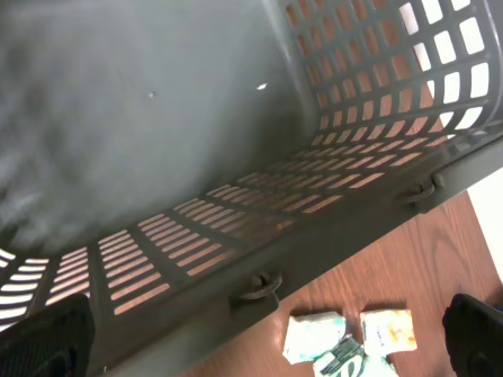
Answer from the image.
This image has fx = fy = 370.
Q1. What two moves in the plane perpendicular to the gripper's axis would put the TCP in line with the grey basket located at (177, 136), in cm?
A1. left 9.5 / down 5.3

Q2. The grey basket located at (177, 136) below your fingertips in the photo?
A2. no

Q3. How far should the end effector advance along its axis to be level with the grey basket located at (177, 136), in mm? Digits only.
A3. 306

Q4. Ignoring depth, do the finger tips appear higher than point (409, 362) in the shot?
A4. yes

